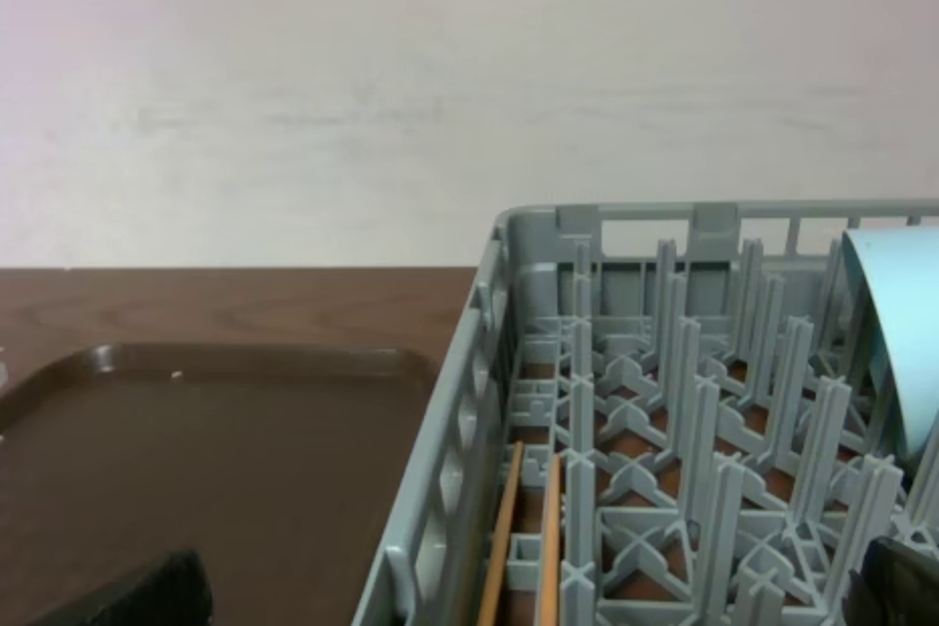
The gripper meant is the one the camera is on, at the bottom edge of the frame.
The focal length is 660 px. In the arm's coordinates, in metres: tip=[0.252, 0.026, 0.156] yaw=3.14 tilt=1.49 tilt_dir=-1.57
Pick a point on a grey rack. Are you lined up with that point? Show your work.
Grey rack: at (483, 404)
Going straight down, the gripper lands: below the image
Offset right in the image ≈ -0.024 m
Offset up in the image ≈ 0.200 m
Image right, in the arm's axes = (cos(yaw), sin(yaw)) = (cos(3.14), sin(3.14)) = (-1.000, 0.002)
Image up, in the arm's axes = (-sin(yaw), cos(yaw)) = (-0.002, -1.000)
Move = offset right × image right + offset up × image up = -0.024 × (-1.000, 0.002) + 0.200 × (-0.002, -1.000) = (0.024, -0.200) m
Target = tip + move = (0.252, 0.026) + (0.024, -0.200) = (0.276, -0.174) m
Distance to move = √(0.024² + (-0.200)²) = 0.201 m
Lined up (within 0.02 m)? 0.201 ≥ 0.02, so no
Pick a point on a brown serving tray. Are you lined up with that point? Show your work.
Brown serving tray: at (144, 465)
Going straight down, the gripper lands: below the image
Offset right in the image ≈ -0.233 m
Offset up in the image ≈ 0.239 m
Image right, in the arm's axes = (cos(yaw), sin(yaw)) = (cos(3.14), sin(3.14)) = (-1.000, 0.002)
Image up, in the arm's axes = (-sin(yaw), cos(yaw)) = (-0.002, -1.000)
Move = offset right × image right + offset up × image up = -0.233 × (-1.000, 0.002) + 0.239 × (-0.002, -1.000) = (0.233, -0.239) m
Target = tip + move = (0.252, 0.026) + (0.233, -0.239) = (0.485, -0.213) m
Distance to move = √(0.233² + (-0.239)²) = 0.334 m
Lined up (within 0.02 m)? 0.334 ≥ 0.02, so no
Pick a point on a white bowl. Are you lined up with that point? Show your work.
White bowl: at (925, 322)
Going straight down, the gripper lands: below the image
Offset right in the image ≈ 0.171 m
Offset up in the image ≈ 0.188 m
Image right, in the arm's axes = (cos(yaw), sin(yaw)) = (cos(3.14), sin(3.14)) = (-1.000, 0.002)
Image up, in the arm's axes = (-sin(yaw), cos(yaw)) = (-0.002, -1.000)
Move = offset right × image right + offset up × image up = 0.171 × (-1.000, 0.002) + 0.188 × (-0.002, -1.000) = (-0.171, -0.188) m
Target = tip + move = (0.252, 0.026) + (-0.171, -0.188) = (0.081, -0.162) m
Distance to move = √((-0.171)² + (-0.188)²) = 0.254 m
Lined up (within 0.02 m)? 0.254 ≥ 0.02, so no
